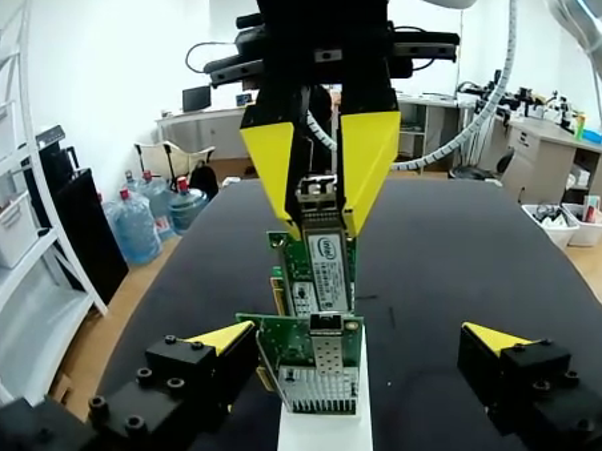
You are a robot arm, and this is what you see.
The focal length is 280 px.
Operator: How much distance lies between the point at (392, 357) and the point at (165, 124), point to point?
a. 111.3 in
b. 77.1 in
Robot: a
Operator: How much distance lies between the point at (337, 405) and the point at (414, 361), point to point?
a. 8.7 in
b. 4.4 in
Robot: b
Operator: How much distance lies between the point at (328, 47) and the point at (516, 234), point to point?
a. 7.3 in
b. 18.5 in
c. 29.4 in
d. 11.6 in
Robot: b
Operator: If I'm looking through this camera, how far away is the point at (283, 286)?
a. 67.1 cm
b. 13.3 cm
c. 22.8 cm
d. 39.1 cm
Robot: c
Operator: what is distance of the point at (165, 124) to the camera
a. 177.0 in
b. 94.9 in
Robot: b
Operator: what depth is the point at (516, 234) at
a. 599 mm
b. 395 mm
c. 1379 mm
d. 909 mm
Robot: b
